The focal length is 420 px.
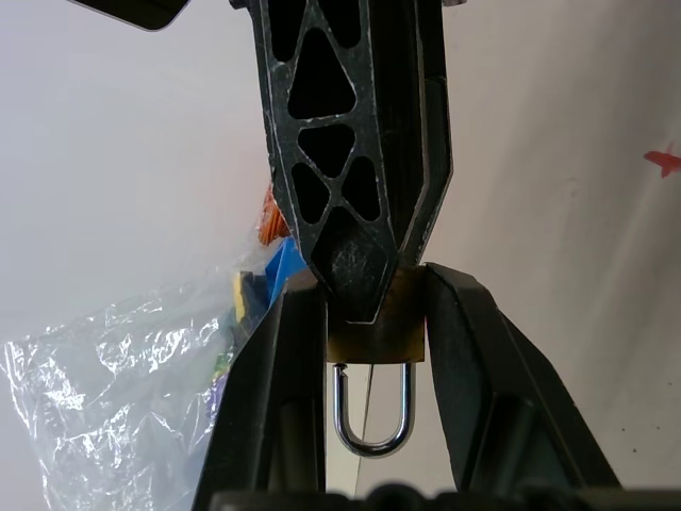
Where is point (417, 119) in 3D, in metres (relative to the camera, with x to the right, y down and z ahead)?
(0.014, -0.024, 0.074)

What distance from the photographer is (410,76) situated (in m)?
0.072

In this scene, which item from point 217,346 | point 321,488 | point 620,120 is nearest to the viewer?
point 321,488

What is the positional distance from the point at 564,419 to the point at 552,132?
16.4 cm

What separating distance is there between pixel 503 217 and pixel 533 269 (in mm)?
37

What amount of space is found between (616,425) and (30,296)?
0.642 meters

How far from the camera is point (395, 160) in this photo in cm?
7.1

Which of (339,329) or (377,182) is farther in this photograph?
(339,329)

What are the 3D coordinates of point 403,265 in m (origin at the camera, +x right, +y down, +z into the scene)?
(0.014, 0.002, 0.090)

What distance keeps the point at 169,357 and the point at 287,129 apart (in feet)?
1.596

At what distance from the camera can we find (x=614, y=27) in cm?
17.1

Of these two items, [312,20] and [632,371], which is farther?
[632,371]

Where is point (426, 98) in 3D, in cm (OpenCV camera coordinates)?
(1.7, -3.1, 8.3)

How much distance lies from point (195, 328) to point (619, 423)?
1.545 ft

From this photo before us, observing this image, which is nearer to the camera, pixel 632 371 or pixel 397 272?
pixel 397 272

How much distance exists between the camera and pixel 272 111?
0.074 m

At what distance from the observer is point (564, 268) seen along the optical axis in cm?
16.0

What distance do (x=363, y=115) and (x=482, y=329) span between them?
0.040 metres

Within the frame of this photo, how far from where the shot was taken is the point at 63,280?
1.888 feet

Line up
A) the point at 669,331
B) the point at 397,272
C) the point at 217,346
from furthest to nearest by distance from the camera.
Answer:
the point at 217,346, the point at 669,331, the point at 397,272

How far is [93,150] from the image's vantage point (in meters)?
0.622

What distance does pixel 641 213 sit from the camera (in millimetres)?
137

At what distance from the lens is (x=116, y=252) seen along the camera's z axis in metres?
0.615
